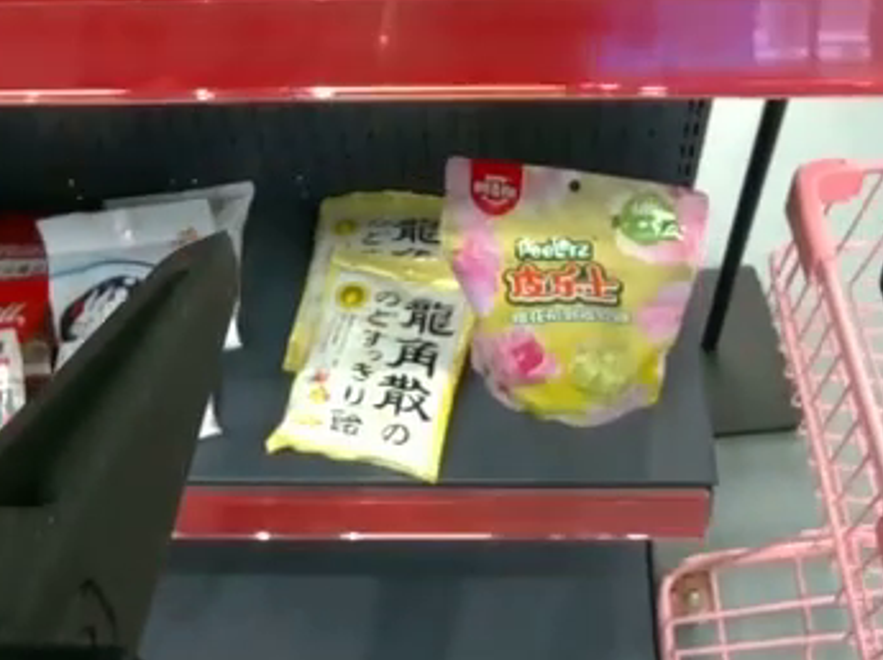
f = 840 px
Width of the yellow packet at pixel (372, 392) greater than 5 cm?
Yes.
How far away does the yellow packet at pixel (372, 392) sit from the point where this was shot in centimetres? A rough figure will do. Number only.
64
